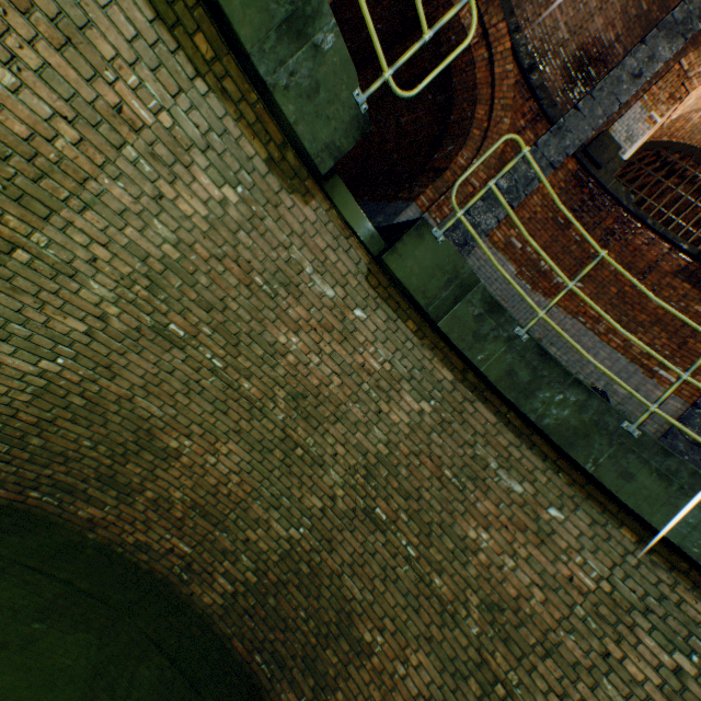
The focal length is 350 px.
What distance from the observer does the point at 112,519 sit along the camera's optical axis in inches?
153

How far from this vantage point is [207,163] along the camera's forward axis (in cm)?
290

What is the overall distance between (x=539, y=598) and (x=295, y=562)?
268 centimetres

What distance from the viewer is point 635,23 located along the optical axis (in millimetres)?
7238

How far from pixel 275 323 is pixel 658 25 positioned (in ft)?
33.0

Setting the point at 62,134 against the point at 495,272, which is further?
the point at 495,272

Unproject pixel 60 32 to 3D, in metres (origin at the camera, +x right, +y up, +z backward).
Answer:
(-1.69, 1.86, -2.05)

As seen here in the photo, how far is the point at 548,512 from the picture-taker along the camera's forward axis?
12.7 ft

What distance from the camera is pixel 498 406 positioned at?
4.19 m

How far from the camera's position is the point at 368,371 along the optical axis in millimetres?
4180

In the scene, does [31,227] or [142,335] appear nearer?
[31,227]

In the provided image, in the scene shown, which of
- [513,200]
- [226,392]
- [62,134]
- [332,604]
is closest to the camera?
[62,134]

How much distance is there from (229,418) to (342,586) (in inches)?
93.8

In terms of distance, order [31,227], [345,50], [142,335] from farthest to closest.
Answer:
[142,335] → [345,50] → [31,227]

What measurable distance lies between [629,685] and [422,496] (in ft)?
7.51

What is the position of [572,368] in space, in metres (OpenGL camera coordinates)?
(4.45, -0.36, -7.03)

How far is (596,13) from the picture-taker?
702 centimetres

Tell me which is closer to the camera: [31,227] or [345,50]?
[31,227]

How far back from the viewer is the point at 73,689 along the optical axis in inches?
163

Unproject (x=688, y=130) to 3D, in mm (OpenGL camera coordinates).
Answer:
(9339, 6070, -9688)

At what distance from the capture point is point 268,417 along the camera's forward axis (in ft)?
13.3

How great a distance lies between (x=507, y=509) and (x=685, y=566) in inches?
60.6

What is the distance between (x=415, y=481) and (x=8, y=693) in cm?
527
